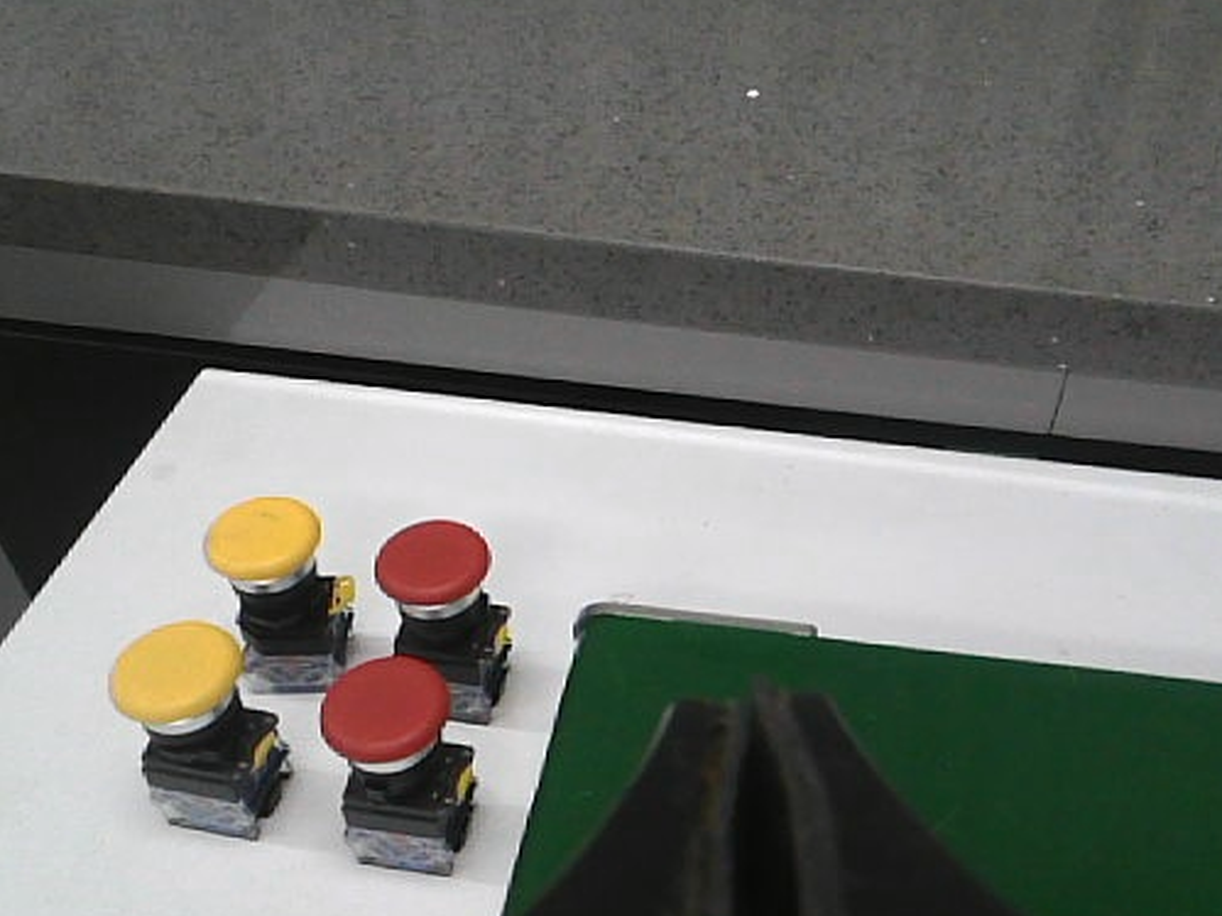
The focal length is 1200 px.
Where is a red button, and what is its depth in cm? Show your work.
Pixel: (432, 562)
Endpoints: (378, 562), (491, 562)
Size in the image = 491 - 378 = 113 px
Actual size ≈ 3.7 cm
Distance = focal length * actual size / size in the image = 1200 * 3.7 / 113 = 39.3 cm
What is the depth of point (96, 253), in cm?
56.2
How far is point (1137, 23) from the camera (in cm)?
70.1
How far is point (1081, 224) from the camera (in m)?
0.54
